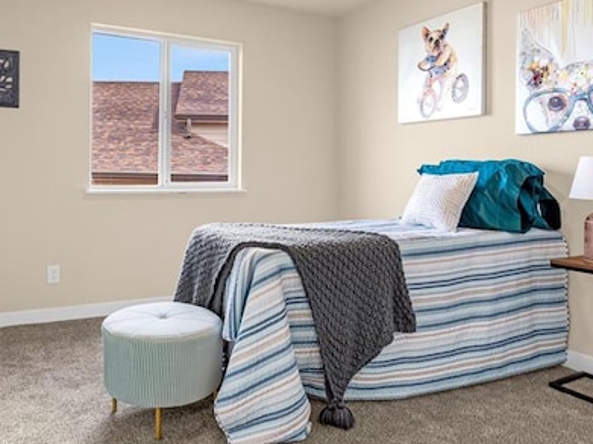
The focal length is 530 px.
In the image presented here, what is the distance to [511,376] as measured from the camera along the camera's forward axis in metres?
2.85

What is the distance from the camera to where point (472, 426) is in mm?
2281

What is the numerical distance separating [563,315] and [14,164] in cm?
341

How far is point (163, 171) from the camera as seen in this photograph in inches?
157

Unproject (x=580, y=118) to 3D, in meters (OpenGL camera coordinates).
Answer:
(1.46, 0.54, -2.90)

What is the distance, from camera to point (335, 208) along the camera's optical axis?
476cm

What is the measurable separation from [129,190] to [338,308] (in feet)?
7.12

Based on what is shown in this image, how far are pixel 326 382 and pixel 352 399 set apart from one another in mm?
296

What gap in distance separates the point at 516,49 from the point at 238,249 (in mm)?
2133

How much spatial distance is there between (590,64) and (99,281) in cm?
327

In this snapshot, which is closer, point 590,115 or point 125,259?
point 590,115

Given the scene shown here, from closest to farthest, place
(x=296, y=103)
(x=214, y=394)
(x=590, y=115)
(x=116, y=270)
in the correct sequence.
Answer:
(x=214, y=394) → (x=590, y=115) → (x=116, y=270) → (x=296, y=103)

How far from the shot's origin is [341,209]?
4.72 m

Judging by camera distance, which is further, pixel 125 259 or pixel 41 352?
pixel 125 259

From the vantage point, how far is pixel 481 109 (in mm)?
3409

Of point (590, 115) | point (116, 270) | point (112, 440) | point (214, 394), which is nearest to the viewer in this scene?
point (112, 440)

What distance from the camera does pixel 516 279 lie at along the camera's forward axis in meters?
2.86

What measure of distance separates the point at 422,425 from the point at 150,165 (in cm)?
264

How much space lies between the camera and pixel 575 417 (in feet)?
7.99

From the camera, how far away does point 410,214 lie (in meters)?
3.20

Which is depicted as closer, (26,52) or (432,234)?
(432,234)

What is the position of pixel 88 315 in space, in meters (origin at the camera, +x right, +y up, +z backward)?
(-1.47, -0.66, -3.65)

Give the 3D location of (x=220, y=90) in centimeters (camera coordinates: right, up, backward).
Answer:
(-62, 108, -421)
